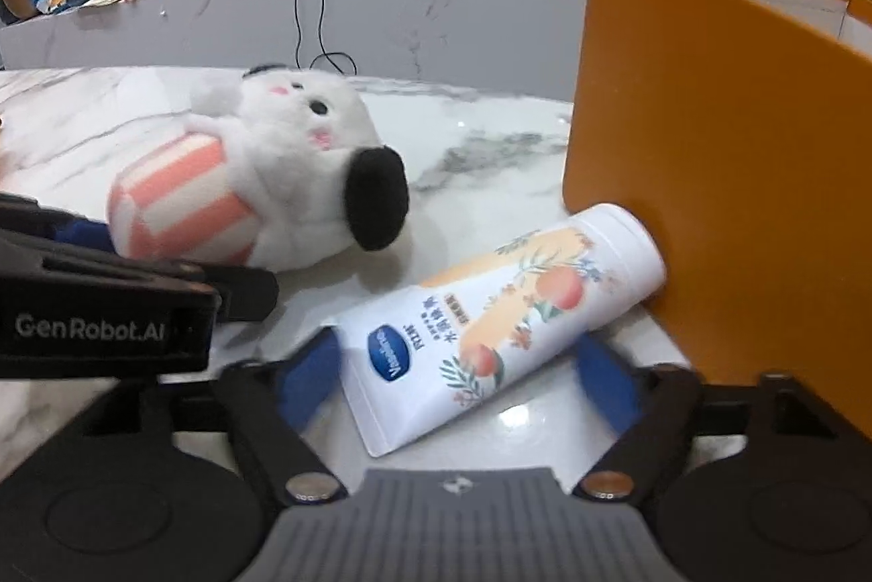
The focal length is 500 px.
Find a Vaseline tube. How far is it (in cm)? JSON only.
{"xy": [497, 319], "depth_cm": 14.7}
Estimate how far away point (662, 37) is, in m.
0.140
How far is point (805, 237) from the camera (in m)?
0.105
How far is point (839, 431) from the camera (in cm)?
6.1
